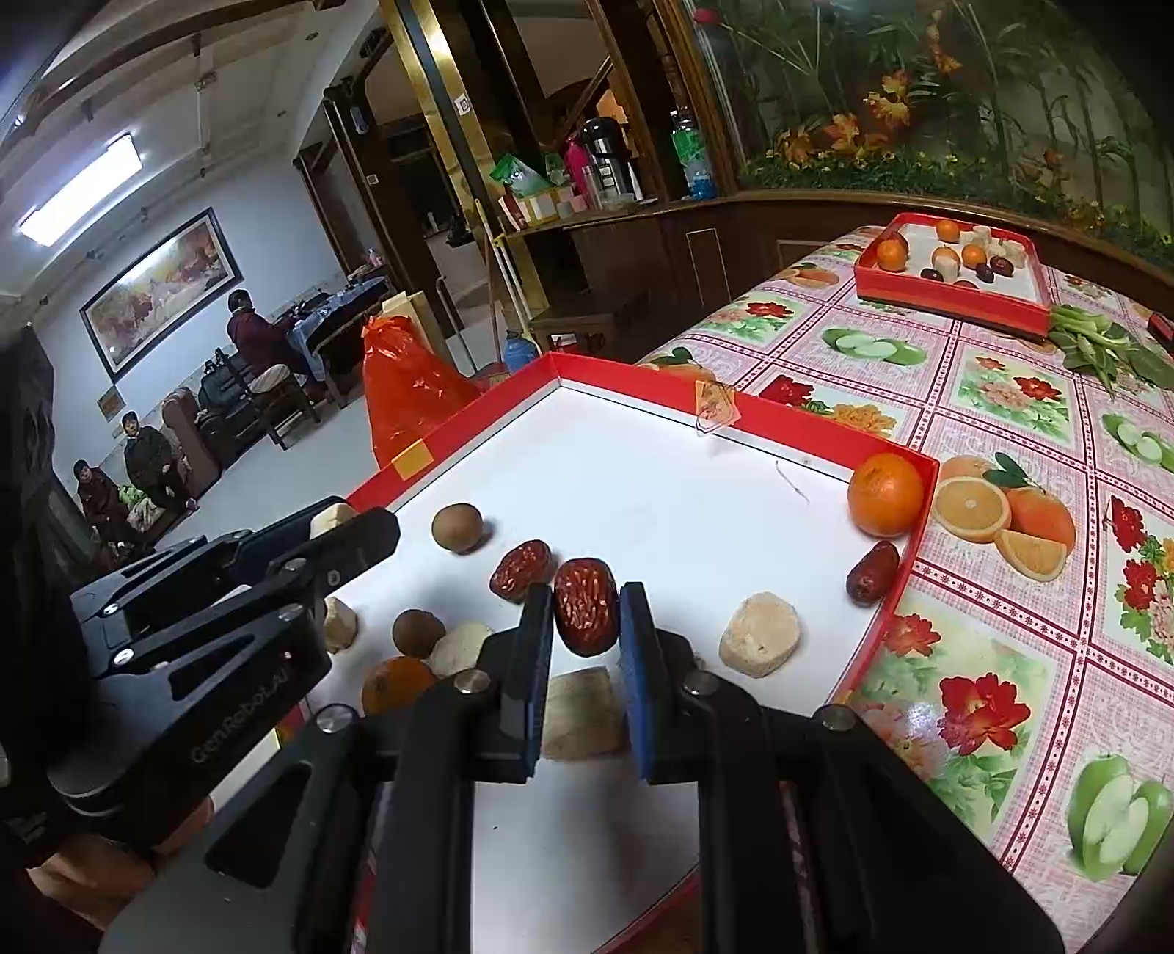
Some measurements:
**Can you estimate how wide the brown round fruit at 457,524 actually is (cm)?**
3 cm

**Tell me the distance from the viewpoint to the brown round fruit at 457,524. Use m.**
0.21 m

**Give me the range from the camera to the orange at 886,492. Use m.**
0.14 m

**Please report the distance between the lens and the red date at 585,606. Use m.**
0.11 m

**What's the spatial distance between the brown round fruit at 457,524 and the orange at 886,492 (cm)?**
19 cm

